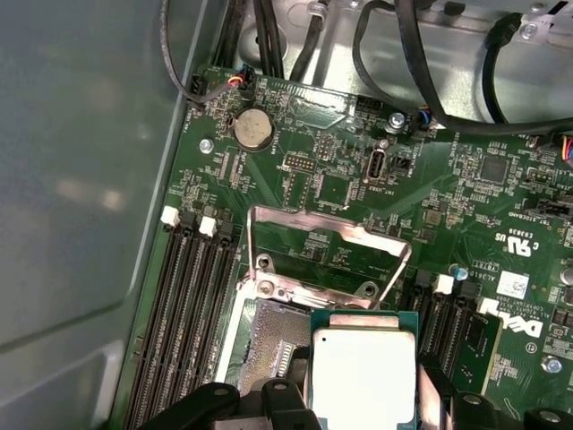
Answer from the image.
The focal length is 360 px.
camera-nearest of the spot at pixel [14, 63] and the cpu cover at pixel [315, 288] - The spot at pixel [14, 63].
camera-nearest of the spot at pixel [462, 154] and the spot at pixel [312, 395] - The spot at pixel [312, 395].
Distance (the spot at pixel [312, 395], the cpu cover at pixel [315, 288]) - 4.9 cm.
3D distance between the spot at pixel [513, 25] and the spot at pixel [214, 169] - 17.0 cm.
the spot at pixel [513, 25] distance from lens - 17.8 cm.
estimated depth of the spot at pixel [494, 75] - 18.7 cm.
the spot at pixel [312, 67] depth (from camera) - 20.0 cm.
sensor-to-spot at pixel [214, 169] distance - 19.0 cm.
